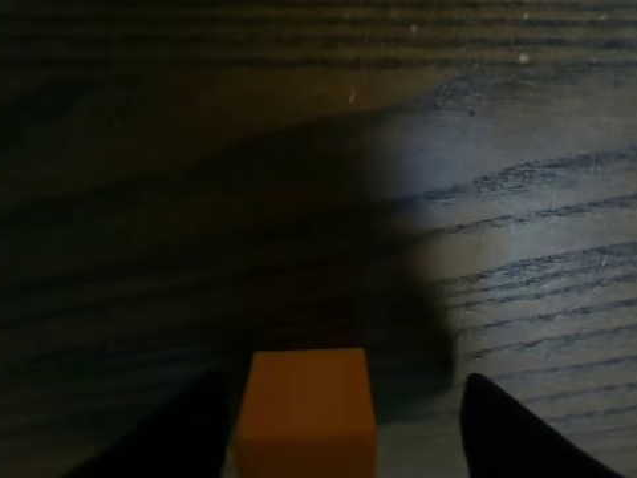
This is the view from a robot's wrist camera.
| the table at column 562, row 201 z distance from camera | 8.8 cm. |
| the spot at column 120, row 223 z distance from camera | 9.0 cm. |
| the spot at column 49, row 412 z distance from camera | 10.6 cm. |
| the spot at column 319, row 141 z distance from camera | 8.5 cm. |
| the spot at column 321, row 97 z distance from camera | 8.2 cm. |
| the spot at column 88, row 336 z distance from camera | 9.9 cm. |
